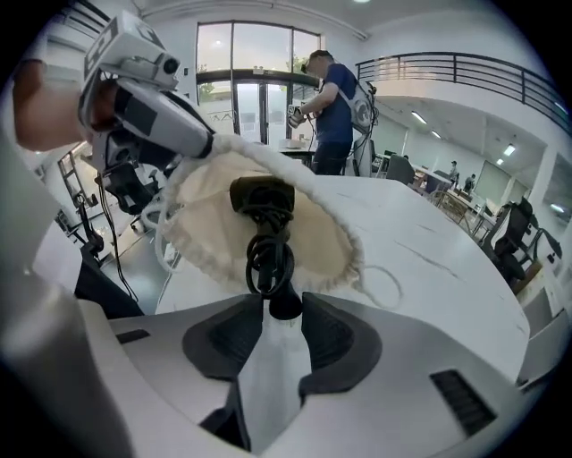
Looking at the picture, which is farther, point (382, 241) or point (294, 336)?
point (382, 241)

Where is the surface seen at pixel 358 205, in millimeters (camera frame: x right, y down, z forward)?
(184, -49, 302)

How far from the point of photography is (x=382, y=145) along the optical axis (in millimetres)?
4206

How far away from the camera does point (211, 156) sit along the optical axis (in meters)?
0.094

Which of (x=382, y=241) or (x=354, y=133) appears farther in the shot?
(x=354, y=133)

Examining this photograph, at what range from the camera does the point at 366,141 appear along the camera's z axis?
855 mm

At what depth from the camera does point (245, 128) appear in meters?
3.286

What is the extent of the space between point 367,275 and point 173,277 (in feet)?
0.875

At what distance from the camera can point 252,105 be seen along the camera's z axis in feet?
9.719

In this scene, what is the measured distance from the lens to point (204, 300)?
14.1 centimetres

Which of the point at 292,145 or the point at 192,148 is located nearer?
the point at 192,148

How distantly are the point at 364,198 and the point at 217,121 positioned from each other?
165.91 inches

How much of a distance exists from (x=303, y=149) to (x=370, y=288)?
4.757 ft

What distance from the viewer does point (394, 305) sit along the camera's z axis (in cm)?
12.0

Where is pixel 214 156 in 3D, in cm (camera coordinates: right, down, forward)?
(-5.5, -5.5, 9.4)

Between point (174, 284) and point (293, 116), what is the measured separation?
47.41 inches

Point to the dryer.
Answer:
(260, 195)

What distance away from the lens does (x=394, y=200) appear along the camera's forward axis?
13.00 inches
